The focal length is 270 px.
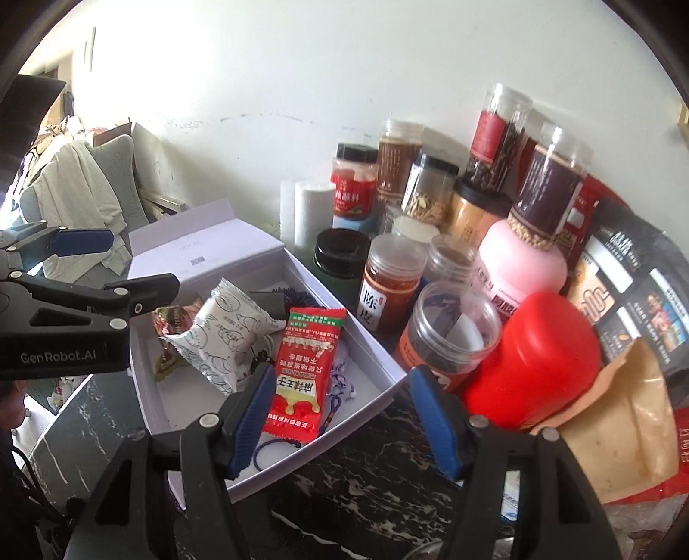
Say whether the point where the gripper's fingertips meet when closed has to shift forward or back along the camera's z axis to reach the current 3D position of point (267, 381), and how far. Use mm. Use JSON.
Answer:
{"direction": "back", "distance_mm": 24}

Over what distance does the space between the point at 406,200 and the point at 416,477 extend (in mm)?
339

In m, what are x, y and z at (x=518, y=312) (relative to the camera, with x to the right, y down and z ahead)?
(0.153, 0.014, 0.193)

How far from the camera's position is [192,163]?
61.9 centimetres

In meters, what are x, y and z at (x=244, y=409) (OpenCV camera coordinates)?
(-0.034, 0.039, 0.081)

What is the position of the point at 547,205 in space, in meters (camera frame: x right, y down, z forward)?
(0.199, -0.088, 0.187)

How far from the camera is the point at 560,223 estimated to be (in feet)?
0.62

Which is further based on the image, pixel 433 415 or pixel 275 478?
pixel 275 478

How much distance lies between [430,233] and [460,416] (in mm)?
260

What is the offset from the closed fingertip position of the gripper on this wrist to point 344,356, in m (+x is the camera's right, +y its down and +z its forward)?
(0.001, 0.027, 0.146)

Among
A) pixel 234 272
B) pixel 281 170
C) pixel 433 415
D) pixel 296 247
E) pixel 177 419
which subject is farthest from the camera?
pixel 281 170

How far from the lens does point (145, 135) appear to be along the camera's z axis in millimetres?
652

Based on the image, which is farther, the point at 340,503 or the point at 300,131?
the point at 300,131

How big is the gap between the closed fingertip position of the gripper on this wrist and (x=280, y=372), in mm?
130

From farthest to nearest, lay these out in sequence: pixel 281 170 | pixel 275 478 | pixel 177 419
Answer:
pixel 281 170 > pixel 177 419 > pixel 275 478

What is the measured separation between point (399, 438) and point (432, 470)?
0.171 ft

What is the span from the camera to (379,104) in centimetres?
33.6

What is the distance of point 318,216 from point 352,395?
241 millimetres

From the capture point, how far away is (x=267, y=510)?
17.5 cm

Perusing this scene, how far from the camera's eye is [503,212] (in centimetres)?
27.9

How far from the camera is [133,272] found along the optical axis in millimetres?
317

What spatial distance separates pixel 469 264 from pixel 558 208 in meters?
0.12

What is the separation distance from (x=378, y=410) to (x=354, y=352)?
71 millimetres

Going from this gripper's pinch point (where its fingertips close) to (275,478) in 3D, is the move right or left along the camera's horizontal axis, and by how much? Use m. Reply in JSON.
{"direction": "left", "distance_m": 0.059}

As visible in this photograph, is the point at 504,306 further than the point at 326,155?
No

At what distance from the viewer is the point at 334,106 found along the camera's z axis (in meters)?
0.37

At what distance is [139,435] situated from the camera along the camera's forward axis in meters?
0.06
